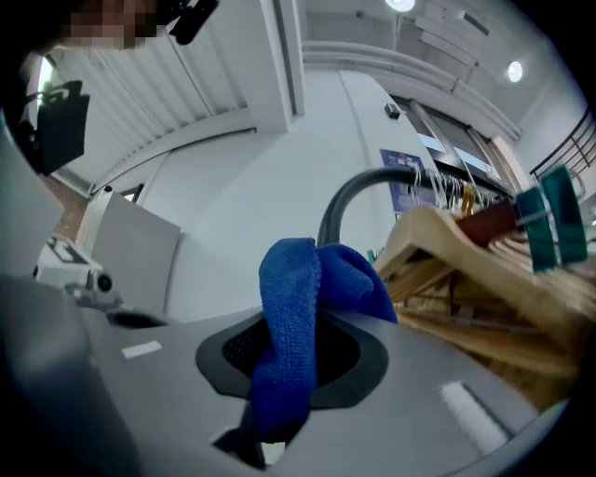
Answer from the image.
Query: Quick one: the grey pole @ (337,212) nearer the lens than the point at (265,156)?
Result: Yes.
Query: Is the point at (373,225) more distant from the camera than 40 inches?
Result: No.
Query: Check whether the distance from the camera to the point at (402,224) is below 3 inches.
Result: No.
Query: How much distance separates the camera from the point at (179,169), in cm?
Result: Depth: 88.4 centimetres.
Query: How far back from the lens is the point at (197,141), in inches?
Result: Depth: 37.6 inches.
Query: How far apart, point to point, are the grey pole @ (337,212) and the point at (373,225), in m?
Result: Close to 0.547 metres.
